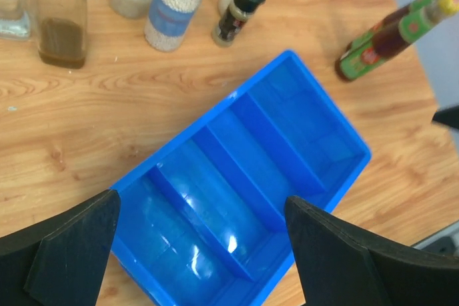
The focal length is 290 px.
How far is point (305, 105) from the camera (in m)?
0.438
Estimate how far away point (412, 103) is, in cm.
61.3
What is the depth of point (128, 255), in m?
0.273
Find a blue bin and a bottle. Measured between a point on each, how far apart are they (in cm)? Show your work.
Blue bin: pixel (274, 147), depth ≈ 42.5 cm
Bottle: pixel (393, 38), depth ≈ 44.4 cm
Difference in the image plane ≈ 25.7 cm
Depth difference = 44.4 - 42.5 = 1.9 cm
Total distance = √(difference in the image plane² + depth difference²) = √(25.7² + 1.9²) = 25.8 cm
